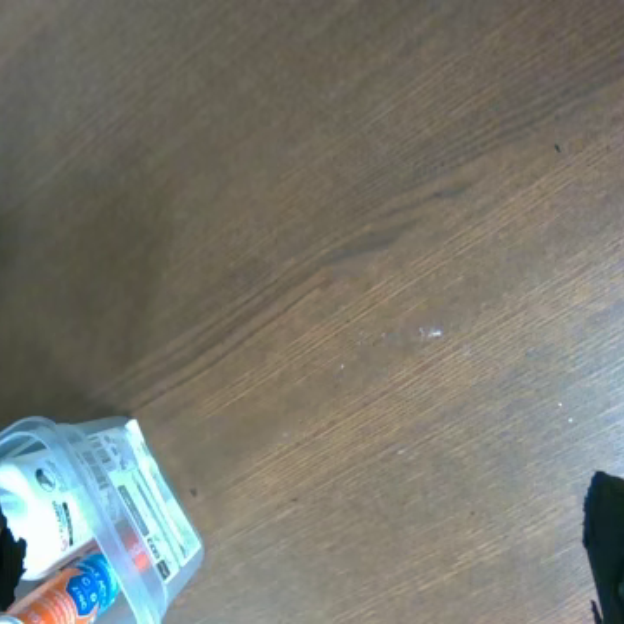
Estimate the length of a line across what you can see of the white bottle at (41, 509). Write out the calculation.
True size ≈ 5.8 cm
Edge pixels: (21, 456), (61, 562)
Size in pixels = √((61 − 21)² + (562 − 456)²) = 113 px
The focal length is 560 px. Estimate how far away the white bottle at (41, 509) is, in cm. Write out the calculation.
Depth = focal length × true size / size in pixels = 560 × 5.8 / 113 = 28.7 cm
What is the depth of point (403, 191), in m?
0.338
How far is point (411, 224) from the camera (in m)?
0.336
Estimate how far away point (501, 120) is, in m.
0.324
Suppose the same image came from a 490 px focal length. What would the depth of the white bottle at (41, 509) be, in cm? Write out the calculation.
Depth = focal length × true size / size in pixels = 490 × 5.8 / 113 = 25.2 cm
